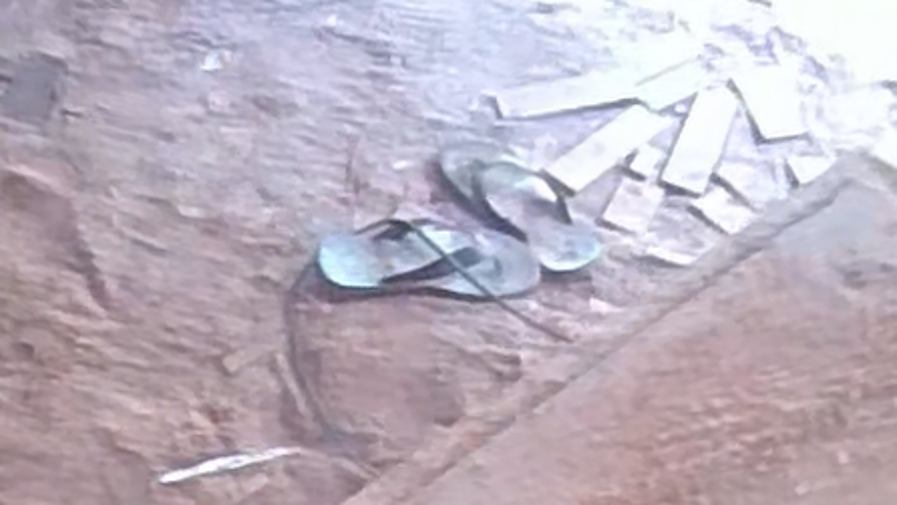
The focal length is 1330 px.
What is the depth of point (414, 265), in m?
1.567
